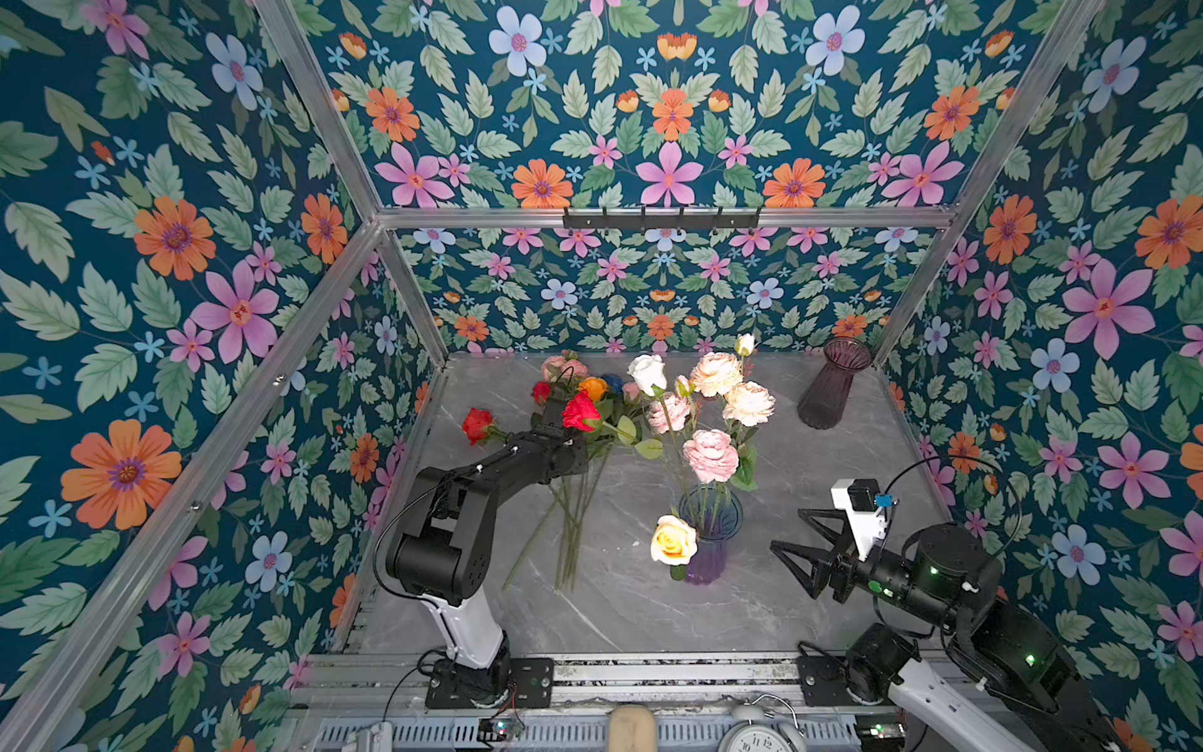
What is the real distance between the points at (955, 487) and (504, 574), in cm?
95.1
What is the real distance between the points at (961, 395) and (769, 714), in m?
0.732
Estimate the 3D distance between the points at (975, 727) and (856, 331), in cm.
87.7
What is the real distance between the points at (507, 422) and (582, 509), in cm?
29.3
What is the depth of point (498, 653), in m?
0.653
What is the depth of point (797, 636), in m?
0.802
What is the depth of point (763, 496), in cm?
97.0
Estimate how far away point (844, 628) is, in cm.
80.9
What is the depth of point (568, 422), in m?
0.661
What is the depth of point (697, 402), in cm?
68.3
